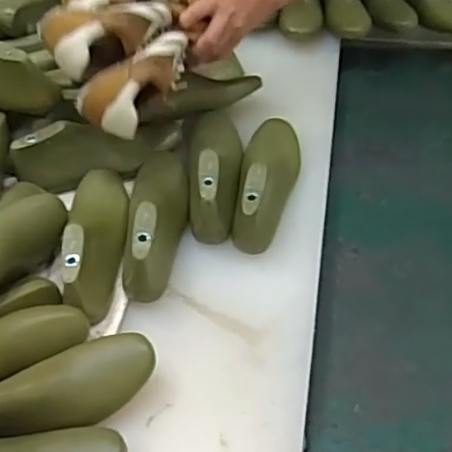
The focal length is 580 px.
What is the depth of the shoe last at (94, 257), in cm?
72.7
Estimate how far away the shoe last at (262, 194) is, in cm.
78.4
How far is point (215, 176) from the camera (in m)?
0.761
